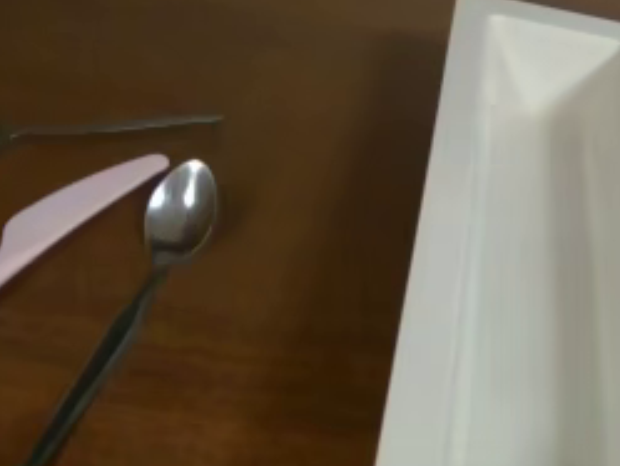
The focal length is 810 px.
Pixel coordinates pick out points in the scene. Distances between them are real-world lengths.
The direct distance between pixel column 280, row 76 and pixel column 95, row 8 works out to 11.3 cm.
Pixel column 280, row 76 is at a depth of 43.3 cm.
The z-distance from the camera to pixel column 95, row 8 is 47.0 cm.
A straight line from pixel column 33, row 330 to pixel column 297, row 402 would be 9.5 cm long.
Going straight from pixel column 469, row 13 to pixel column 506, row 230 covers 11.5 cm.
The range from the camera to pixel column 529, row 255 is 34.0 cm.
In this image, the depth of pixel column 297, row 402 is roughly 28.3 cm.
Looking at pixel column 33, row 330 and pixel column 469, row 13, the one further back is pixel column 469, row 13.
